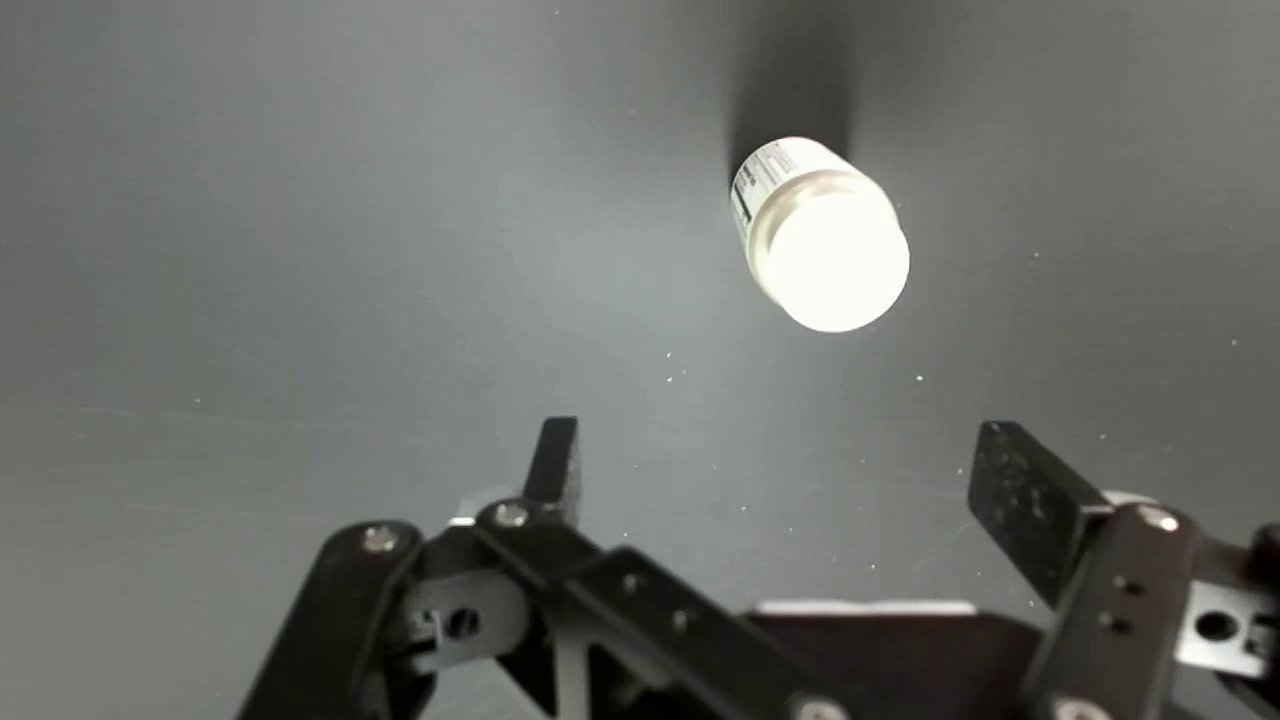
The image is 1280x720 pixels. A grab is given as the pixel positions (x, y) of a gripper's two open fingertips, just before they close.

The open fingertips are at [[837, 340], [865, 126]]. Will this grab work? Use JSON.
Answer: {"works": true}

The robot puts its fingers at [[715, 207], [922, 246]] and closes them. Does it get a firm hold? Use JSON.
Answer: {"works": true}

